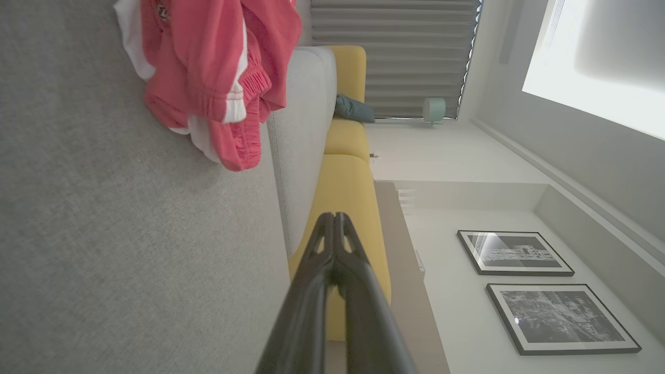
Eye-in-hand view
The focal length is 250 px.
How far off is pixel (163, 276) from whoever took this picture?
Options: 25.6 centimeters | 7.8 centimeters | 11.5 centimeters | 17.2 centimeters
17.2 centimeters
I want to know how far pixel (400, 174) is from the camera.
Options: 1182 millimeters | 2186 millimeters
2186 millimeters
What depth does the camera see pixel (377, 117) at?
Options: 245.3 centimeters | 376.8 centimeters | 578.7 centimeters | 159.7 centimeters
376.8 centimeters
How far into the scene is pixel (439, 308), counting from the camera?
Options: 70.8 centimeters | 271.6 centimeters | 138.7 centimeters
138.7 centimeters
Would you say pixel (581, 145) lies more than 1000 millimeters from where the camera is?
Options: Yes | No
Yes
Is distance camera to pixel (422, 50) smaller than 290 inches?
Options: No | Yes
Yes
